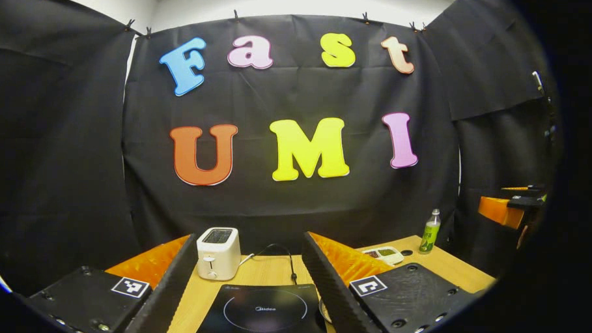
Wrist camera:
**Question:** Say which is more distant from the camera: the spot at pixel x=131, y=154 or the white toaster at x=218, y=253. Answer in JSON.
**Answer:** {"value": "spot at pixel x=131, y=154"}

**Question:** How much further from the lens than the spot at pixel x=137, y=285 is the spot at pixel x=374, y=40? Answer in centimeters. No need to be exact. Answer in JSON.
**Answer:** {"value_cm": 86}

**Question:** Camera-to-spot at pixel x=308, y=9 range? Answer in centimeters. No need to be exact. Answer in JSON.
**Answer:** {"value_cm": 98}

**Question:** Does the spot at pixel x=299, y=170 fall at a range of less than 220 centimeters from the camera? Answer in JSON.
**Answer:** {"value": true}

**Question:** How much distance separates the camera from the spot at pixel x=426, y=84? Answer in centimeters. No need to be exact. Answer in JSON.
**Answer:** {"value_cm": 88}

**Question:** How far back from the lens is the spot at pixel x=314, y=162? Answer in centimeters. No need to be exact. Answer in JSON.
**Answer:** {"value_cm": 89}

